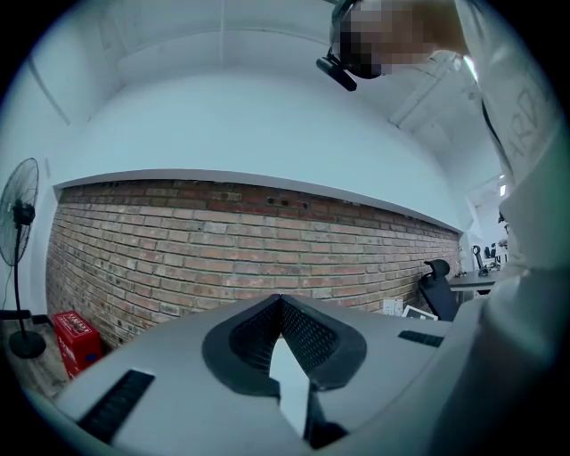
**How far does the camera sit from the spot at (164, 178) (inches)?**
22.9 inches

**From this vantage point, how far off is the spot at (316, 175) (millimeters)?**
677 millimeters

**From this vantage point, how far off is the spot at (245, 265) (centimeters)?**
61.3 centimeters

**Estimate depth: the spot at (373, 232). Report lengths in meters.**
0.852 meters

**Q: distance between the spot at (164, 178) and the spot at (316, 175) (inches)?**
33.6 inches

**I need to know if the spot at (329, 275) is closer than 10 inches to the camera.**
No

